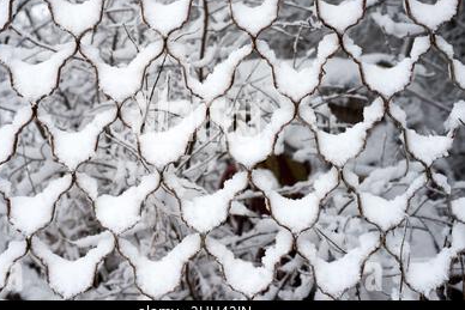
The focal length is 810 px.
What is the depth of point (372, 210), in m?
0.522
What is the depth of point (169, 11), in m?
0.500
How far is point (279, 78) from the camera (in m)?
0.504
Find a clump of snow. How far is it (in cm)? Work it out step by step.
Position in the image: (245, 268)
Edges: (222, 268), (290, 250)
Apparent size = √((290 - 222)² + (268 - 250)²) = 70 px
Real size ≈ 4.5 cm
Depth = focal length · real size / apparent size = 810 · 4.5 / 70 = 52.1 cm
